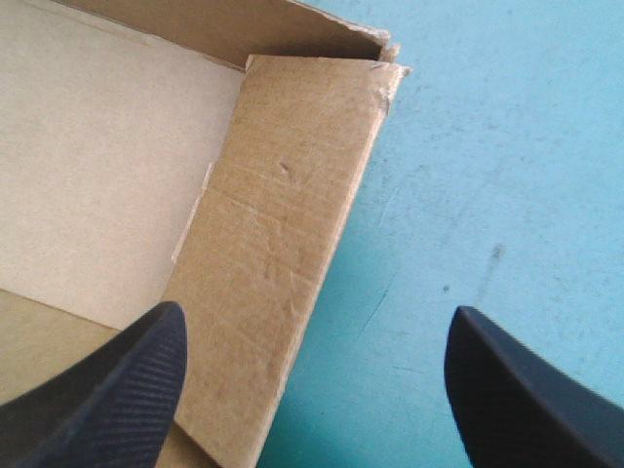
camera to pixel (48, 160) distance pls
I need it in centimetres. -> 29.3 cm.
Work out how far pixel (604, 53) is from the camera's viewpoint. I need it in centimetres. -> 28.9 cm.
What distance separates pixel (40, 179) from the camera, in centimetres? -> 29.4 cm.
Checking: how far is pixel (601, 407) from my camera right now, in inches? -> 3.1 in.
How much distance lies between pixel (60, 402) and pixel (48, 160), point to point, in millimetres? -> 256 mm.
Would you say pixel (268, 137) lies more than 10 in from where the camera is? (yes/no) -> No.
